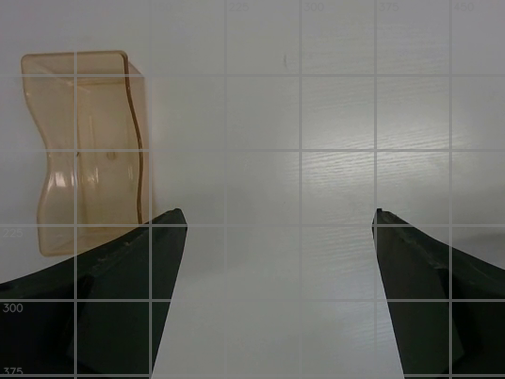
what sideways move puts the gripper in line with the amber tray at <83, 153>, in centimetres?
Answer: Left: 18.9 centimeters.
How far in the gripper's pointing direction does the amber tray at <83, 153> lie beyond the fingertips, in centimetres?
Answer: 15.5 centimeters.
